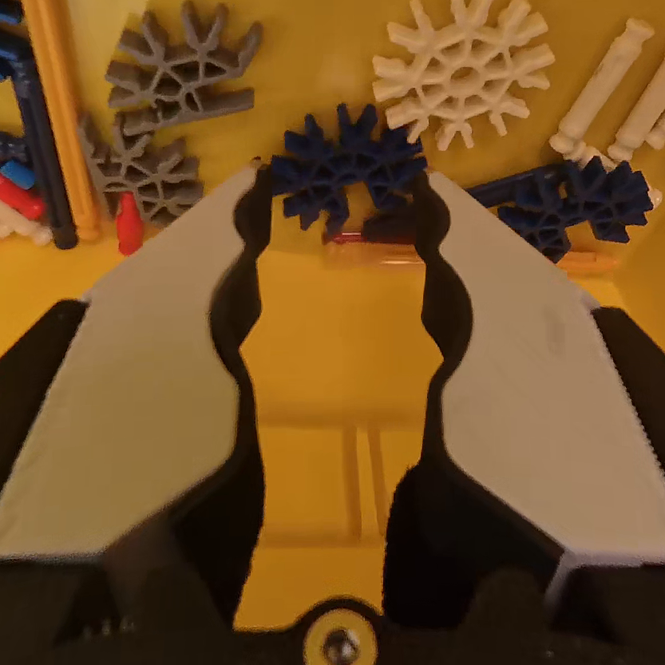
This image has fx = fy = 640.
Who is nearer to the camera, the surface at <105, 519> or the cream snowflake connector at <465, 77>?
surface at <105, 519>
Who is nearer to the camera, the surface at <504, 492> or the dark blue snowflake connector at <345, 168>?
surface at <504, 492>
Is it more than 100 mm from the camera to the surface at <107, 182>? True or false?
true
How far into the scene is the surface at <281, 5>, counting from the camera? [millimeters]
118
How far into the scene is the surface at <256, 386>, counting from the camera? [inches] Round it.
6
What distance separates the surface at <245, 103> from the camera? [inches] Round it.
5
